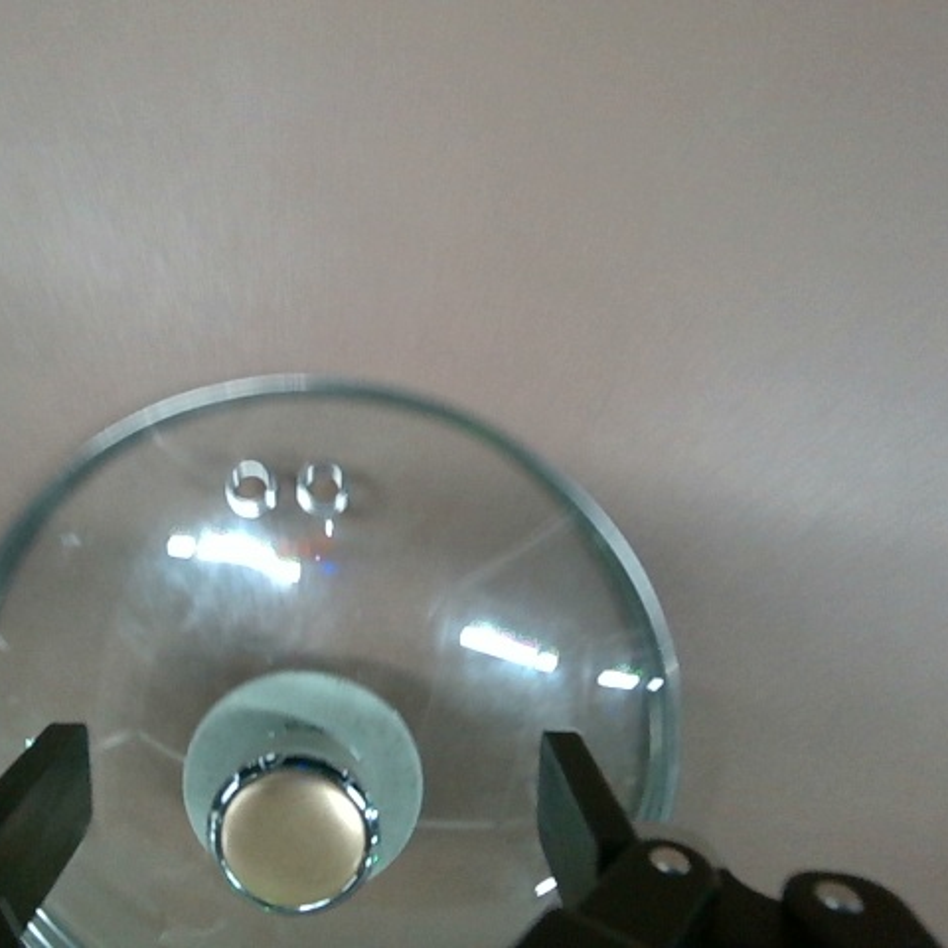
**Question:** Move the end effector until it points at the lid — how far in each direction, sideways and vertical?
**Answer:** Left: 0.2 inches, up: 0.6 inches

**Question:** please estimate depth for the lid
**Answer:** About 9.9 inches

